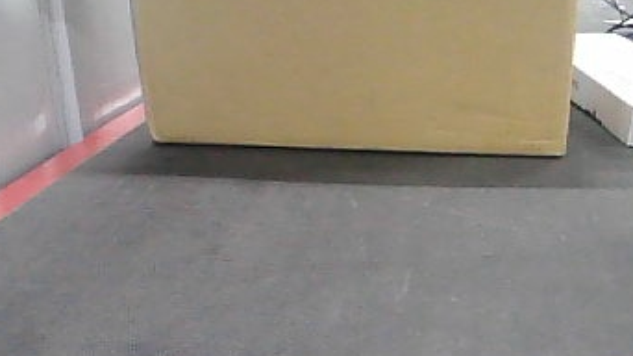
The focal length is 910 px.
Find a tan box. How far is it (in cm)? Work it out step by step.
Pixel: (350, 26)
Edge pixels: (136, 30), (572, 30)
Size in pixels = 572 - 136 = 436 px
Actual size ≈ 44.6 cm
Depth = focal length * actual size / size in pixels = 910 * 44.6 / 436 = 93.1 cm
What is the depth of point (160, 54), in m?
0.963
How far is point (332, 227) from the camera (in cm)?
76.3
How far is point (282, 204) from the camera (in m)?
0.815
